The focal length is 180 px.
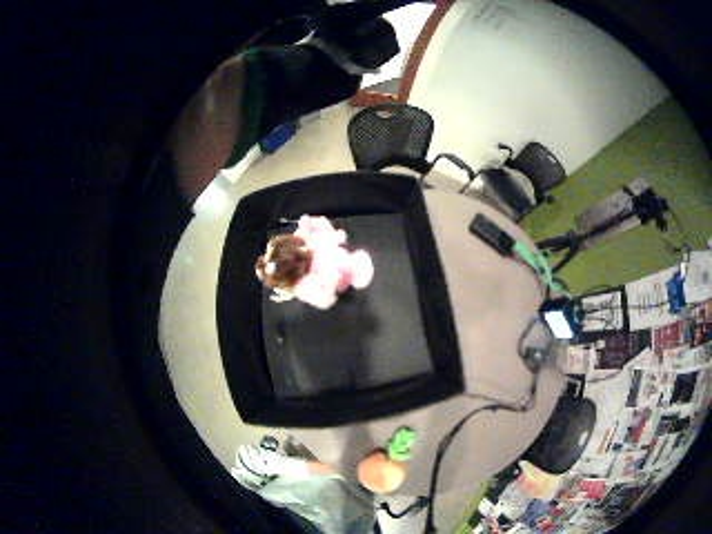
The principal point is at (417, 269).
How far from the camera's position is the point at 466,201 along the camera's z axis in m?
0.547

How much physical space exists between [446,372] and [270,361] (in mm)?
364

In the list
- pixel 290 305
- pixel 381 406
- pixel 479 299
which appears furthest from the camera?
pixel 479 299

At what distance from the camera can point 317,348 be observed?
306mm

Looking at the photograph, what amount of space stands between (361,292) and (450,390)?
0.820 feet

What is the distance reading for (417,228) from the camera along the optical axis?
1.216 ft

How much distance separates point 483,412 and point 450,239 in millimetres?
476

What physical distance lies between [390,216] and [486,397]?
51.4cm

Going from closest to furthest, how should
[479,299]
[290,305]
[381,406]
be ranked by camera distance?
[381,406], [290,305], [479,299]

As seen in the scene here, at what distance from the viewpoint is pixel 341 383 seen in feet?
0.959

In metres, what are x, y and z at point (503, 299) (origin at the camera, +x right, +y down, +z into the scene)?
(0.243, 0.084, 0.472)

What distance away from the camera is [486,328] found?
0.429 metres

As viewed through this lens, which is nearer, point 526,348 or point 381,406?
point 381,406

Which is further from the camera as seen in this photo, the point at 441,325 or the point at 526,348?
the point at 526,348

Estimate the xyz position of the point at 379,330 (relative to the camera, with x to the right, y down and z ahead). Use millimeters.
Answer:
(-76, 122, 347)

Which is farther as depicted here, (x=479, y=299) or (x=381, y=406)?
(x=479, y=299)

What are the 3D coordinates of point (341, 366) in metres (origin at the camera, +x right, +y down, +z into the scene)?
(-0.149, 0.190, 0.305)

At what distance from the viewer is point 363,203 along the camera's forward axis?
0.365m

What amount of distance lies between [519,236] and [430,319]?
44.9cm

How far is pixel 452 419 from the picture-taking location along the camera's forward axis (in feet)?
1.094

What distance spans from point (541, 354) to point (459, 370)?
0.360 meters

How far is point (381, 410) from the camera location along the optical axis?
0.703 ft

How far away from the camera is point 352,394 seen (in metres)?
0.279
